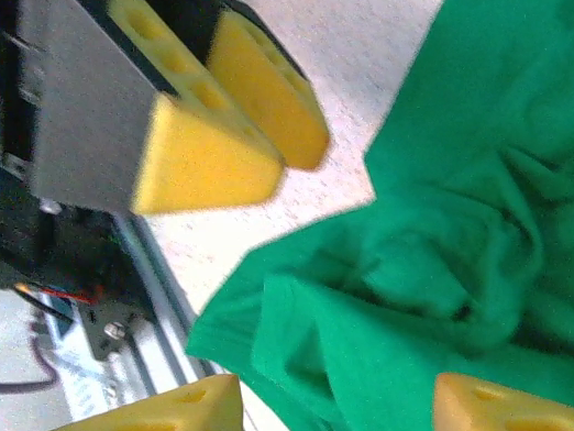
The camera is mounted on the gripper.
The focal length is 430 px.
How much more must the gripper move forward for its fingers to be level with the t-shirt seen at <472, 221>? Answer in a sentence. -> It's 14.2 cm.
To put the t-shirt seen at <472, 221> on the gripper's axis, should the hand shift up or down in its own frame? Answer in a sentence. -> It's down.
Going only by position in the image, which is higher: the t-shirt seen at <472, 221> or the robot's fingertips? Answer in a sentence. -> The t-shirt seen at <472, 221> is higher in the image.
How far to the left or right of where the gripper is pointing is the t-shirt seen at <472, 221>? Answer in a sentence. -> It's 7.4 cm to the right.
